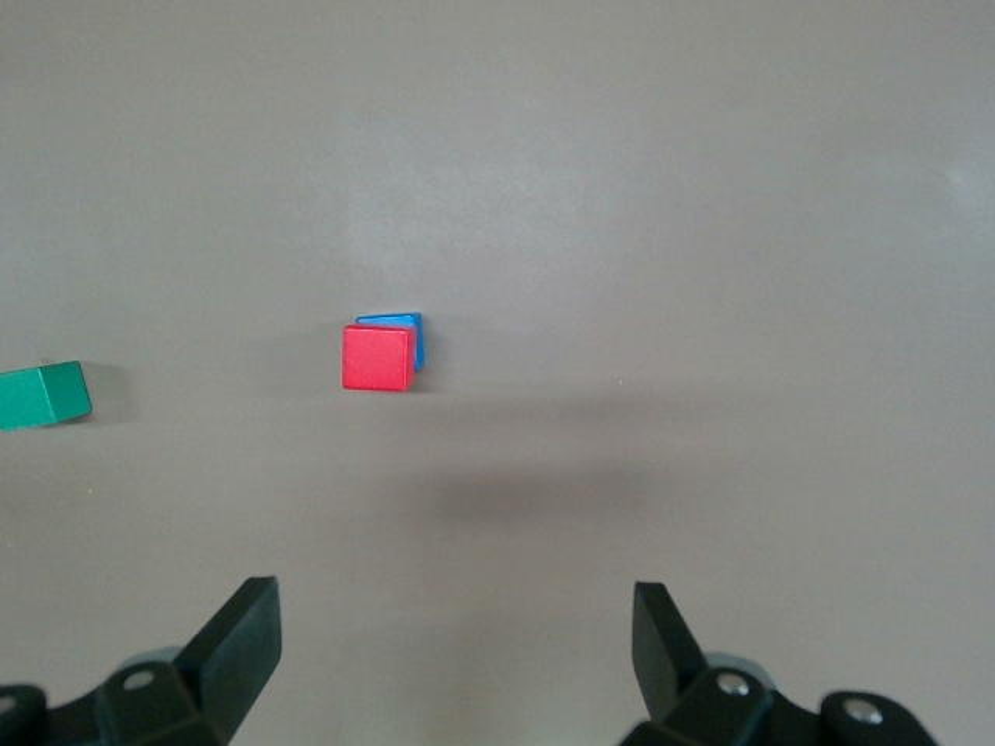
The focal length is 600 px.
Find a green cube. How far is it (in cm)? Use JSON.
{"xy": [47, 395], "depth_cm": 51.1}
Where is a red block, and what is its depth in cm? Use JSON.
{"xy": [378, 353], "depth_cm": 45.6}
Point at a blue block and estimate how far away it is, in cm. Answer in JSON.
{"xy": [384, 319], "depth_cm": 50.5}
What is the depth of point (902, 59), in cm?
52.2
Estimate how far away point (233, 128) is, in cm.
52.6
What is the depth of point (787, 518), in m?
0.58
